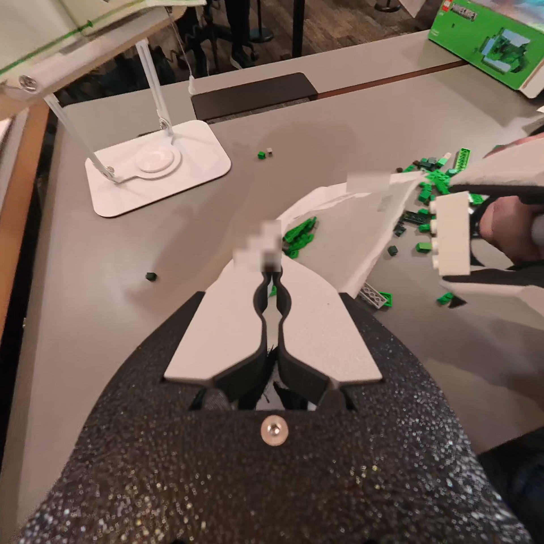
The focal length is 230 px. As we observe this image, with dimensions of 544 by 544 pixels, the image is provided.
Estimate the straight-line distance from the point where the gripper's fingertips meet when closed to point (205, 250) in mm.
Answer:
198

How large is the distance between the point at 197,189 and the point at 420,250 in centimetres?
34.0

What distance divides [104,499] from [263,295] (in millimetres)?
73

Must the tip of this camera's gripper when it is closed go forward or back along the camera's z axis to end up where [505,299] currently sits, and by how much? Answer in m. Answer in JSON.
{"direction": "back", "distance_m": 0.057}

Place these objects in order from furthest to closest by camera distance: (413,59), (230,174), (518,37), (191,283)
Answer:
(413,59)
(518,37)
(230,174)
(191,283)

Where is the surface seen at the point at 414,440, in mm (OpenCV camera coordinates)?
(32, 38, 51)

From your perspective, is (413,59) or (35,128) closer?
(35,128)

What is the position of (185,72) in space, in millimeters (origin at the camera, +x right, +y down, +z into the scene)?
(-711, -1646, 1880)

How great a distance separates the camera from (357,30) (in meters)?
2.113

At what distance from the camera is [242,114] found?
1.500 ft

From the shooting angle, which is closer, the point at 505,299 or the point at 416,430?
the point at 416,430

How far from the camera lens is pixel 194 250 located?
0.317 m

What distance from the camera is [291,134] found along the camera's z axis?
0.419 meters

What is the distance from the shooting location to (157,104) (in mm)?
382

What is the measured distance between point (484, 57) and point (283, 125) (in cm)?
44.7

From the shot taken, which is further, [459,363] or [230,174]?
[230,174]

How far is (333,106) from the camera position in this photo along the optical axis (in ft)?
1.483

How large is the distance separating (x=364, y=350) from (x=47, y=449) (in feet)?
1.071

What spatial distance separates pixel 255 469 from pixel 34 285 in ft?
1.323

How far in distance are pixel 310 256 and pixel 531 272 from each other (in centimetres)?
8.8

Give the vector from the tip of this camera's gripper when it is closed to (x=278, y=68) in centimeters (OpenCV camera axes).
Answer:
(1.5, -45.7, 37.9)

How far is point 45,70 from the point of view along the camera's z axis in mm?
211

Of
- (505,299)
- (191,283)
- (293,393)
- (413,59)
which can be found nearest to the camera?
(505,299)

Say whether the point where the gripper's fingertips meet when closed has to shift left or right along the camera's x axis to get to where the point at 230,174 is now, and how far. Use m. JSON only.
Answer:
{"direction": "left", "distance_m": 0.070}

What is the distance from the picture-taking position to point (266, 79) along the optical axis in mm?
505

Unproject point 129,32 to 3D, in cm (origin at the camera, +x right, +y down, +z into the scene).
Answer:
(-15.8, -26.4, 25.2)

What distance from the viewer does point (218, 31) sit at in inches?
72.87
